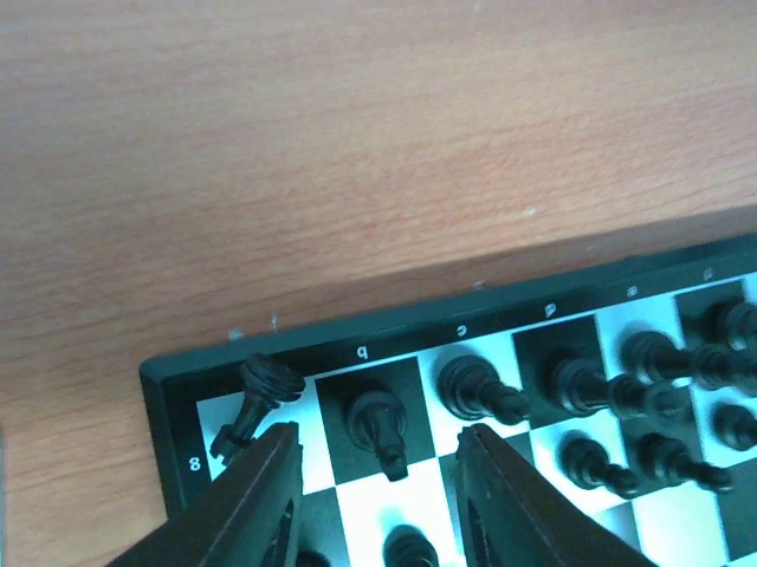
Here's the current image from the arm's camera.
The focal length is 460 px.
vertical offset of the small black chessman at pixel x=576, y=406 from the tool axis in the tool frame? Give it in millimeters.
Down: 21 mm.
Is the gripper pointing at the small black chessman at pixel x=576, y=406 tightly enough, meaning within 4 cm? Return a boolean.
False
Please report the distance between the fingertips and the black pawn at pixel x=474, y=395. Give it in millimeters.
Roughly 43 mm.
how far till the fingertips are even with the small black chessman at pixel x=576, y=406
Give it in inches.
Roughly 1.6 in.
